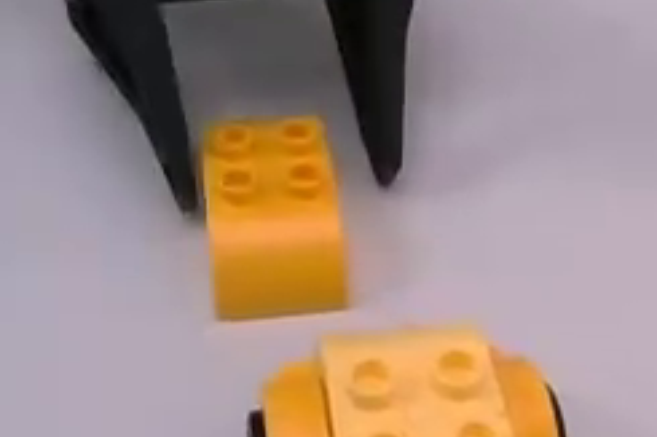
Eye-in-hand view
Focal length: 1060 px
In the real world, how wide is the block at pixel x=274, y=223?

About 3.1 cm.

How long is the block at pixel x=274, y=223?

About 4.9 cm.

